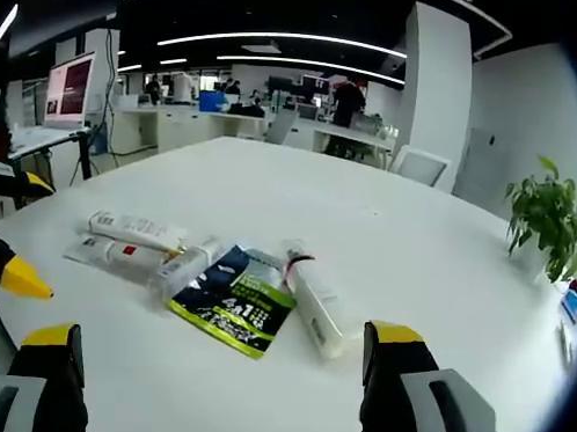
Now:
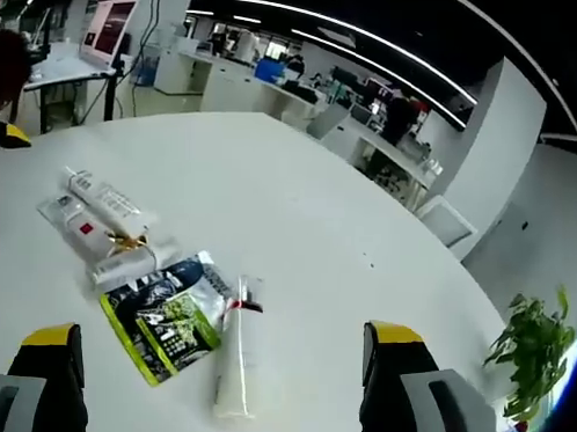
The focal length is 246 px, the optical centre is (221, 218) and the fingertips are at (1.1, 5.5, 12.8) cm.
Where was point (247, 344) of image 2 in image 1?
[318, 285]
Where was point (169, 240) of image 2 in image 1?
[210, 238]
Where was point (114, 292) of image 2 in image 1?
[179, 295]
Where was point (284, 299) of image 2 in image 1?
[322, 255]
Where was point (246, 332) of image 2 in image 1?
[311, 277]
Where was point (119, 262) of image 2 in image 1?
[177, 264]
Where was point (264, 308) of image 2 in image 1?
[315, 257]
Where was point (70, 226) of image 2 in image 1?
[110, 255]
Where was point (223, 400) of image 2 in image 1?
[327, 333]
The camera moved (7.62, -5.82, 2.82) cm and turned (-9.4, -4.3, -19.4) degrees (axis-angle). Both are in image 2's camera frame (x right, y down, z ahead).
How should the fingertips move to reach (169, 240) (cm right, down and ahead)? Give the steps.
Same point in image 1: (210, 238)
Lens distortion: small
Corrected for the turn = (210, 238) rotated by (9.4, 4.3, 19.4) degrees = (229, 197)
Disparity in x = 229 - 169 = 60 px
Pixels from centre = 229 - 221 = 8 px
Depth = (focal length · move right - pixels from centre · move ahead) / disparity = (246 · 7.62 - 8 · 2.82) / 60 = (1874.52 - 22.56) / 60 = 1851.96 / 60 = 30.9 cm
Right of the camera = (x - centre x) · depth / focal length = (169 - 221) · 30.9 / 246 = -6.5 cm
Down from the camera = (y - centre y) · depth / focal length = (240 - 218) · 30.9 / 246 = 2.8 cm
From the fingertips = (right, down, depth) - fingertips = (-6.5, 2.8, 30.9) - (1.1, 5.5, 12.8) = (-7.6, -2.7, 18.1) cm
If I closed now, would that point be between the fingertips? no
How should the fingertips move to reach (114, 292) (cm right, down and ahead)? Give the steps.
Same point in image 1: (179, 295)
Lens distortion: too large to triangulate
Depth ≈ 25.0 cm
Right of the camera ≈ -12.1 cm
Down from the camera ≈ 8.3 cm
From the fingertips = (right, down, depth) - fingertips = (-12.1, 8.3, 25.0) - (1.1, 5.5, 12.8) = (-13.2, 2.8, 12.2) cm
If I closed now, would that point be between the fingertips? no
